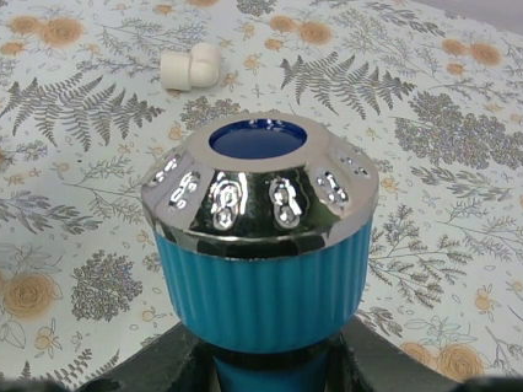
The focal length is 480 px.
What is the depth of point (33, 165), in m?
0.45
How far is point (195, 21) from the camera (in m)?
0.56
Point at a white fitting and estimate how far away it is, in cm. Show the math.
Pixel: (197, 69)
Opposite edges: (160, 66), (220, 66)
Apparent span = 220 - 160 = 60 px
Actual span: about 6.1 cm
Depth = focal length * actual span / apparent span = 480 * 6.1 / 60 = 48.8 cm
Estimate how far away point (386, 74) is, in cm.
55.7
